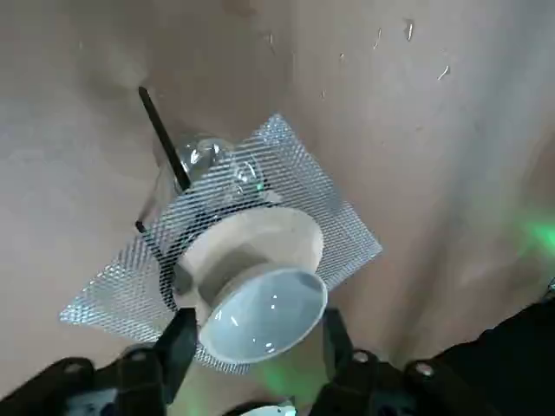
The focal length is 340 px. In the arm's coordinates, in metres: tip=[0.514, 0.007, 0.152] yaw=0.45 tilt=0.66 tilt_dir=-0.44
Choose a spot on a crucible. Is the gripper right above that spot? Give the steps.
Crucible: pixel (260, 299)
Where the gripper would land: (261, 321)
Gap right in the picture ≈ 0.002 m
Gap up in the picture ≈ 0.015 m
Picture right, in the arm's axes = (cos(yaw), sin(yaw)) = (cos(0.45), sin(0.45)) = (0.900, 0.435)
Picture up, in the arm's axes = (-sin(yaw), cos(yaw)) = (-0.435, 0.900)
Move = gap right × picture right + gap up × picture up = 0.002 × (0.900, 0.435) + 0.015 × (-0.435, 0.900) = (-0.005, 0.014) m
Target = tip + move = (0.514, 0.007) + (-0.005, 0.014) = (0.509, 0.021) m
Distance to move = √((-0.005)² + 0.014²) = 0.015 m
Lined up (within 0.02 m)? 0.015 < 0.02, so yes
